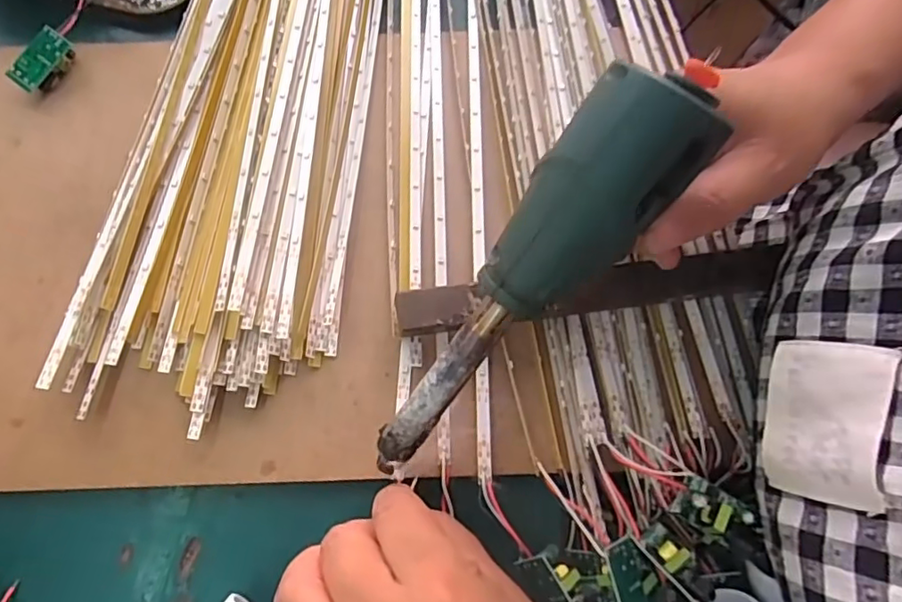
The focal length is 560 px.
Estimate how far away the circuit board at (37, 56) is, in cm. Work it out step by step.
Opposite edges: (66, 36), (21, 89)
True size ≈ 4.2 cm
Size in the image = √((66 − 21)² + (89 − 36)²) = 70 px
Depth = focal length × true size ÷ size in the image = 560 × 4.2 ÷ 70 = 33.6 cm
